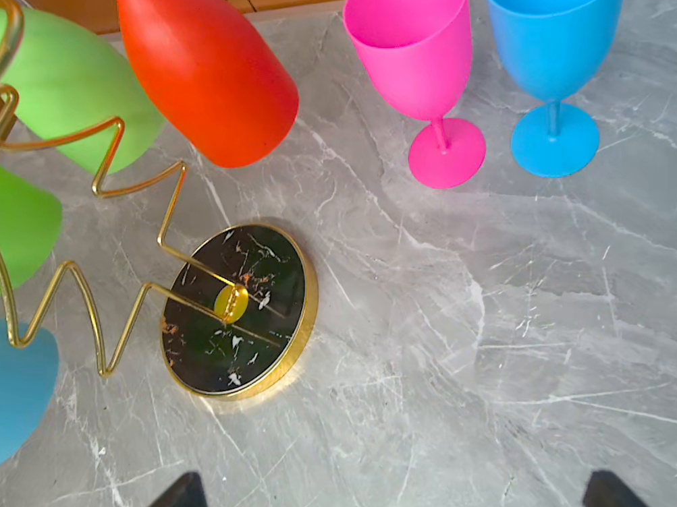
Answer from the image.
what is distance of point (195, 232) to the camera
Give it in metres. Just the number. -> 0.520
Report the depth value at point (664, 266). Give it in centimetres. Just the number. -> 31.2
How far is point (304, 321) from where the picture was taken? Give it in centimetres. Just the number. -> 40.5
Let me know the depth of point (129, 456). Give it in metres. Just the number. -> 0.445
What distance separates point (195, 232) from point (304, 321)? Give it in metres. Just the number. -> 0.187
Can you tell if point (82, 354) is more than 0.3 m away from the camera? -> Yes
